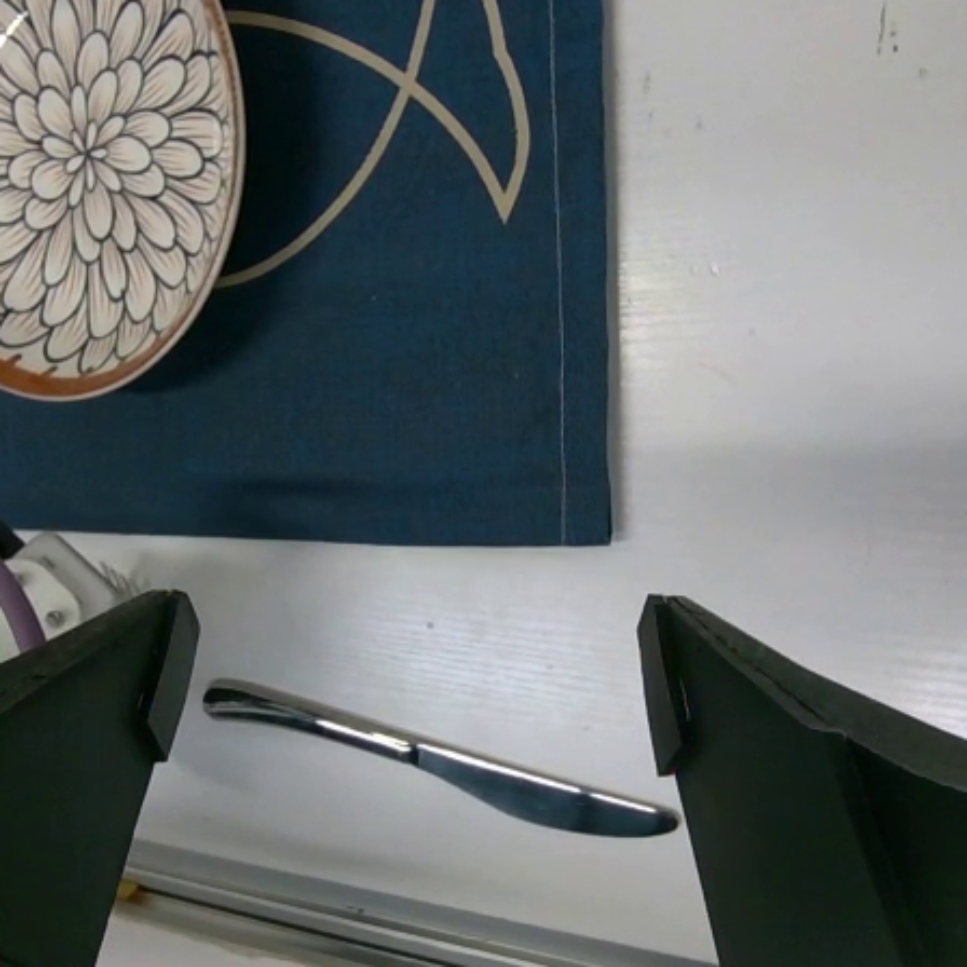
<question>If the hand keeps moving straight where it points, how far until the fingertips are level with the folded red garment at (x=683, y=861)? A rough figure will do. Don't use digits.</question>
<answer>No folded red garment in this image</answer>
<question>Can the camera see the knife right now? Write 1 for yes and 0 for no.</question>
<answer>1</answer>
